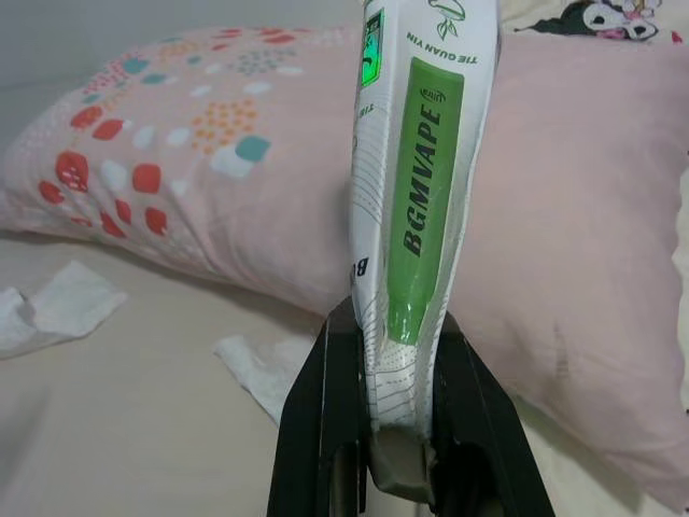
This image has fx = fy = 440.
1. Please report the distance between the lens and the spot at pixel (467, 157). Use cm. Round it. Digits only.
10
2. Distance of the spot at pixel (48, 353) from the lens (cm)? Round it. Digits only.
37
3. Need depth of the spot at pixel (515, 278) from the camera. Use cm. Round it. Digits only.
22
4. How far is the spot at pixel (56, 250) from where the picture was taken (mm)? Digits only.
467
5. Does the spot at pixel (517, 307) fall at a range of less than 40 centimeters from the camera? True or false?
True
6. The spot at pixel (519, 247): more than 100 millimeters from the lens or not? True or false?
True
